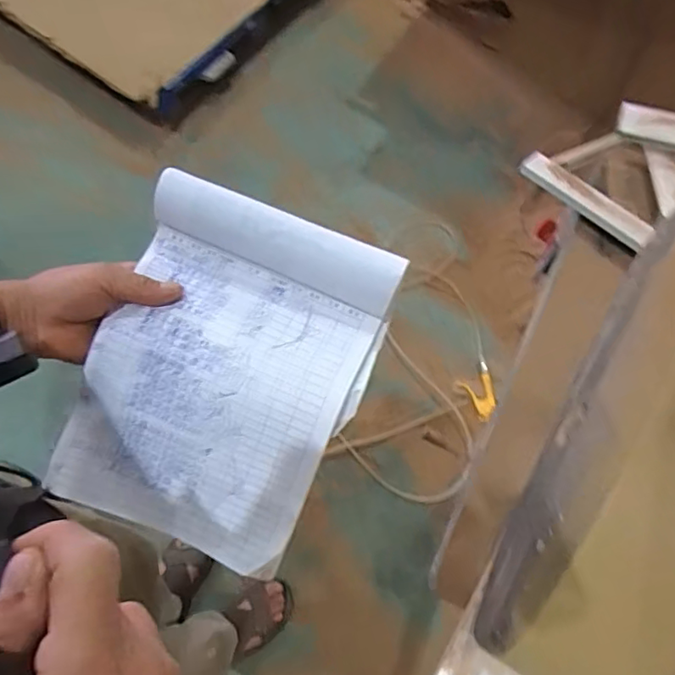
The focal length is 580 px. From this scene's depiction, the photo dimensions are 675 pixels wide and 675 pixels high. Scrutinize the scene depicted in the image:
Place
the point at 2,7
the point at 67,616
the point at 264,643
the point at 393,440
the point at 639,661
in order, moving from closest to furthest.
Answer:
1. the point at 67,616
2. the point at 639,661
3. the point at 264,643
4. the point at 393,440
5. the point at 2,7

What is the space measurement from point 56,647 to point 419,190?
173.7 centimetres

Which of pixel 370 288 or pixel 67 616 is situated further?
pixel 370 288

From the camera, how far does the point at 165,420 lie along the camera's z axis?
48.6 cm

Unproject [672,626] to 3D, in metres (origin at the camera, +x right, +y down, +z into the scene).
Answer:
(0.257, 0.222, 0.450)

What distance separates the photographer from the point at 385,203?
5.907ft

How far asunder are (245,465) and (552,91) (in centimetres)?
189.8

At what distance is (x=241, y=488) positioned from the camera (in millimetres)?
489

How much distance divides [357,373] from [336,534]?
1051 mm

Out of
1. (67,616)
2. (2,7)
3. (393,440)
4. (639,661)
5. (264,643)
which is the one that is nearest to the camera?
(67,616)

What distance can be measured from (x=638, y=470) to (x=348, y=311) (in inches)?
10.40

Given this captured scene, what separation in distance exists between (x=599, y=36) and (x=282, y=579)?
1796 millimetres

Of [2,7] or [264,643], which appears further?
[2,7]

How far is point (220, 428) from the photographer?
47.9 cm

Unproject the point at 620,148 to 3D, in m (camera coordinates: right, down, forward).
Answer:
(0.399, -0.266, 0.824)

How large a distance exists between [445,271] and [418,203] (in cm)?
26.1

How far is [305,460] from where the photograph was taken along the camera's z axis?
18.59 inches

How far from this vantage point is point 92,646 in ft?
0.670

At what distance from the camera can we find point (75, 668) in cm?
20.0

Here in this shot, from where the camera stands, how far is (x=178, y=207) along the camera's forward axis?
1.632 feet

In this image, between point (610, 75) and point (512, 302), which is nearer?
point (512, 302)

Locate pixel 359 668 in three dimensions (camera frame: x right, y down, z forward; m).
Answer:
(0.048, 0.739, 1.304)

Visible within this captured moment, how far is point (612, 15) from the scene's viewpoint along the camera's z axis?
5.668ft
